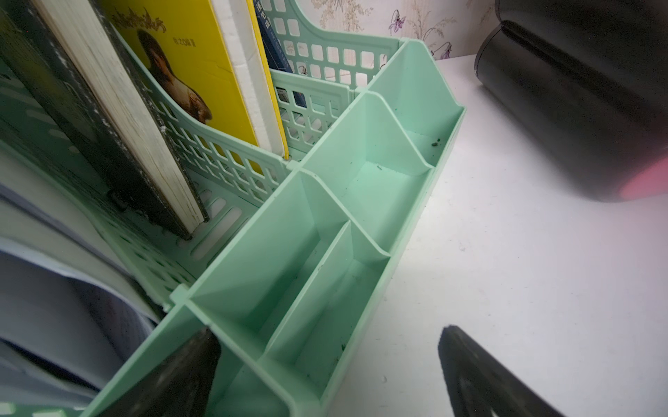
further back: the spot at x=105, y=161 or the spot at x=467, y=17 ... the spot at x=467, y=17
depth reading for the spot at x=295, y=338 ... 0.130 m
3D distance between the spot at x=223, y=291 and the spot at x=560, y=160 ... 0.295 m
more distant of the spot at x=217, y=218 / the spot at x=223, y=291 ... the spot at x=217, y=218
the spot at x=147, y=348 distance from viewpoint ... 0.089 m
